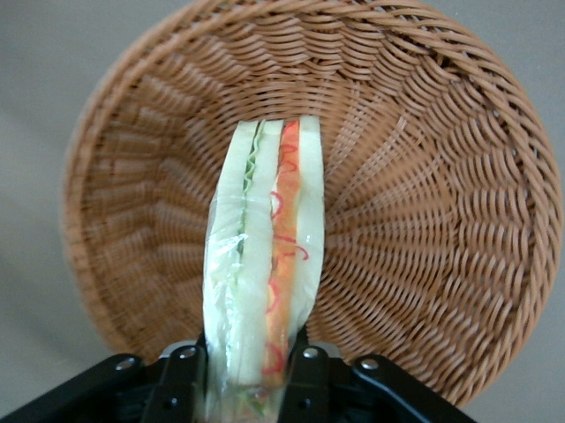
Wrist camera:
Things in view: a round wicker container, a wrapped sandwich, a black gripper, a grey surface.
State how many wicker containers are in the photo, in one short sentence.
There is one wicker container.
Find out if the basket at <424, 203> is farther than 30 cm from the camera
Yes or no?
No.
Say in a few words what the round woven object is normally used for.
Holding or carrying items
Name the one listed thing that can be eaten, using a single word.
Sandwich
